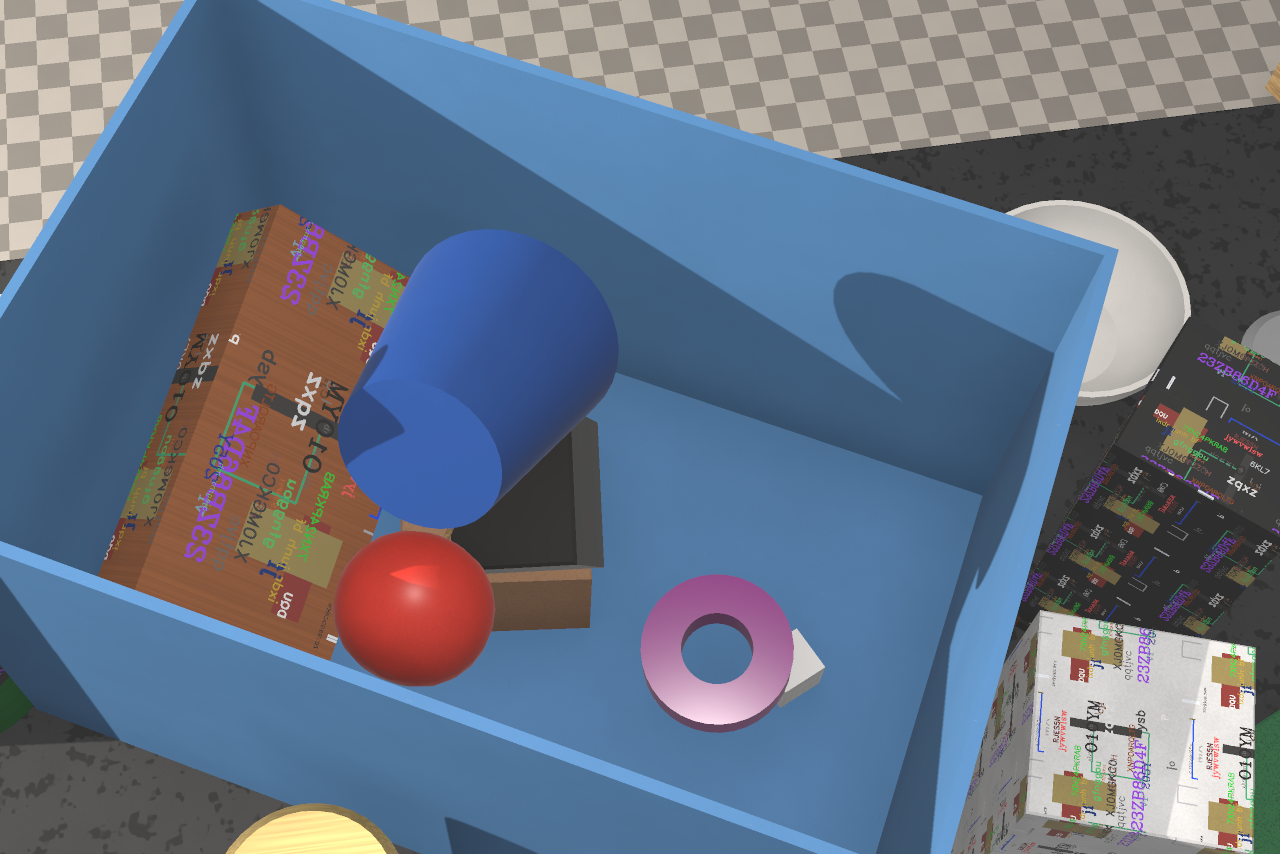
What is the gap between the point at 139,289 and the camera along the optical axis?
0.750 m

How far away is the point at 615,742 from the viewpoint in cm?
80.4

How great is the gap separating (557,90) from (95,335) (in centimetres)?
21.3

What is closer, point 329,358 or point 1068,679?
point 1068,679

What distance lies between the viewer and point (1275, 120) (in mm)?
984

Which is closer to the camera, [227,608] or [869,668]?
[227,608]

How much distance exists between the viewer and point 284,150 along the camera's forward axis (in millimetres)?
818

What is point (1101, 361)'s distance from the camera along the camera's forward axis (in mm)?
904

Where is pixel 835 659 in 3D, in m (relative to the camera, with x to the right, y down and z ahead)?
(0.091, 0.108, 0.826)

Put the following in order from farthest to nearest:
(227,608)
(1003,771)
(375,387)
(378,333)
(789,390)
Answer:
(789,390)
(378,333)
(227,608)
(1003,771)
(375,387)

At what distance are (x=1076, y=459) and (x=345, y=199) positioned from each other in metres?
0.379

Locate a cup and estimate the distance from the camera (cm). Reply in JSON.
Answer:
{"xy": [476, 377], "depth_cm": 61.5}

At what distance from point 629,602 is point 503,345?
238 mm

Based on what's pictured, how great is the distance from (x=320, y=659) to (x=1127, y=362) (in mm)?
481

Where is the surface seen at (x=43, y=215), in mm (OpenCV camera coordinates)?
(-609, -216, 1815)

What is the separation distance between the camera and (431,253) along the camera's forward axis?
68.0cm

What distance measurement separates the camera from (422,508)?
63.7cm

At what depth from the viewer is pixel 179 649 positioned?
0.625 metres
